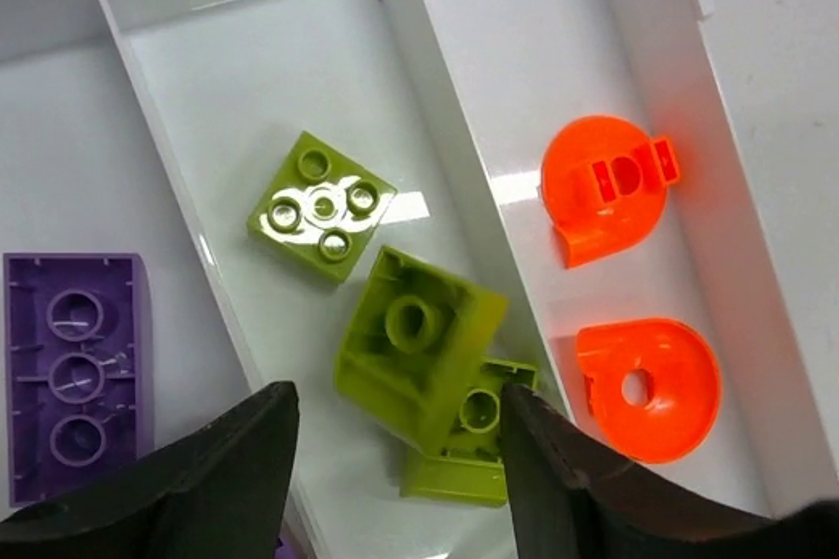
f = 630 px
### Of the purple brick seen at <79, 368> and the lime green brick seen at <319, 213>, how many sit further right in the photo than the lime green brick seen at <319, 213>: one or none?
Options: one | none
none

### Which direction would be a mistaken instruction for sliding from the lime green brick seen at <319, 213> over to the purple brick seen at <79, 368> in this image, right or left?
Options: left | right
right

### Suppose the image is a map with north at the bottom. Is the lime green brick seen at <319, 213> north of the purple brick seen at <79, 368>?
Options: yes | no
no

